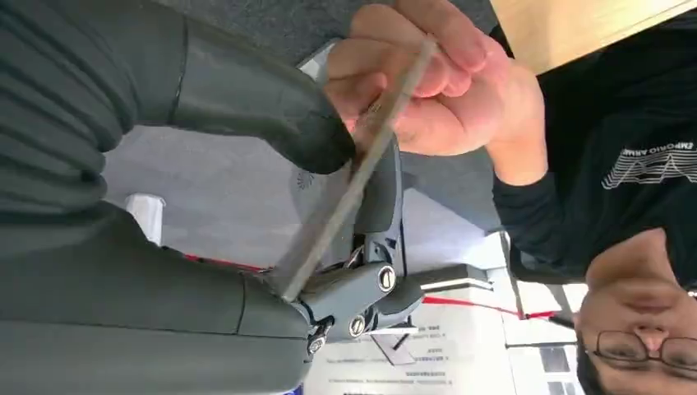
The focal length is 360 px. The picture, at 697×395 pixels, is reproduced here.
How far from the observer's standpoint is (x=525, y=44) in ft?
1.443

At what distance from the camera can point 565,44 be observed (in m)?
0.444

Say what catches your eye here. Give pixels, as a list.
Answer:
- black printed T-shirt (612, 197)
- thin grey card (350, 185)

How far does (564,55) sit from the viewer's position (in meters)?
0.457

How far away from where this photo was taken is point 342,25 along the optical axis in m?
1.213

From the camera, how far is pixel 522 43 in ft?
1.442
